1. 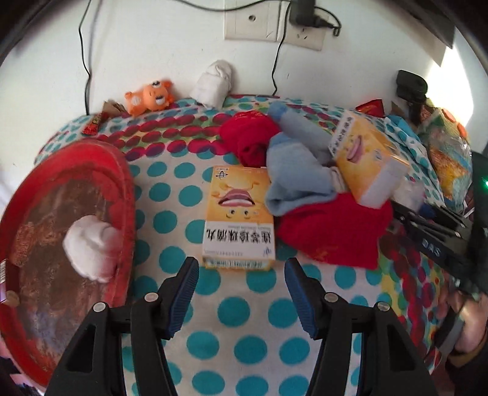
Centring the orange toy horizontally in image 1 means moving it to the right.
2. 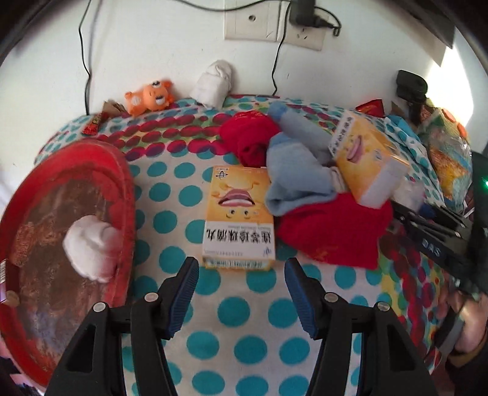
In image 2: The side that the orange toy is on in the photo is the left.
